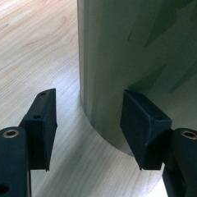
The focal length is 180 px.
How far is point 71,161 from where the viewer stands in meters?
0.171

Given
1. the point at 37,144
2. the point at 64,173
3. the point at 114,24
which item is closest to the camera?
the point at 37,144

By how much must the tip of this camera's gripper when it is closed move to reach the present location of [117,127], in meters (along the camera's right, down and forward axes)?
(0.023, 0.018, 0.044)

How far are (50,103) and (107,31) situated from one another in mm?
52

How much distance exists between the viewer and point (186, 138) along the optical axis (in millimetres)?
72

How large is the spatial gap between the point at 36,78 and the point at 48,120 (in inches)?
5.89

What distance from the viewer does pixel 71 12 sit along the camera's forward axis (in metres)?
0.309

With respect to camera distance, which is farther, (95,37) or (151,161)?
(95,37)

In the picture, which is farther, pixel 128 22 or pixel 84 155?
pixel 84 155

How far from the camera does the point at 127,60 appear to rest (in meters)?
0.108

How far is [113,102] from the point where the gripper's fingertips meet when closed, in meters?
0.025

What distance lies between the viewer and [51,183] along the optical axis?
0.157 m

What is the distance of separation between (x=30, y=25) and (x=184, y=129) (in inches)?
10.87

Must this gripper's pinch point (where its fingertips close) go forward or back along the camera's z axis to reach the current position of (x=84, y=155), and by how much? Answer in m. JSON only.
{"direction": "forward", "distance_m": 0.063}

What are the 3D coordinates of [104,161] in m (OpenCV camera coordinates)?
(0.005, 0.061, 0.177)

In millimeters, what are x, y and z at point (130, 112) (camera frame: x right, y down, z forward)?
(16, 8, 98)

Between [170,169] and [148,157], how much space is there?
0.010 m

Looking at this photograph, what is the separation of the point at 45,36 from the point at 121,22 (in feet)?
0.666

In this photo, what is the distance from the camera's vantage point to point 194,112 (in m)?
0.096

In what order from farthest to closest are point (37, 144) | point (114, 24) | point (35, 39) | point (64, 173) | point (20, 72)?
point (35, 39) → point (20, 72) → point (64, 173) → point (114, 24) → point (37, 144)

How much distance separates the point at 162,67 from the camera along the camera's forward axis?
10.1cm

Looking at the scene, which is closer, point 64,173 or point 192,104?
point 192,104

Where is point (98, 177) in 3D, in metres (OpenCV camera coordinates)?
(-0.001, 0.074, 0.167)

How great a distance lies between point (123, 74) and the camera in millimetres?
99

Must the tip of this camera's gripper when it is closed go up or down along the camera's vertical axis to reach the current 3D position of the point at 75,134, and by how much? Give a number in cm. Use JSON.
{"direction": "down", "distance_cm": 3.0}

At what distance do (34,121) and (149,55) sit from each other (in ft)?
0.223

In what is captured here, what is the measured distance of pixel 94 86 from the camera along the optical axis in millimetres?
149
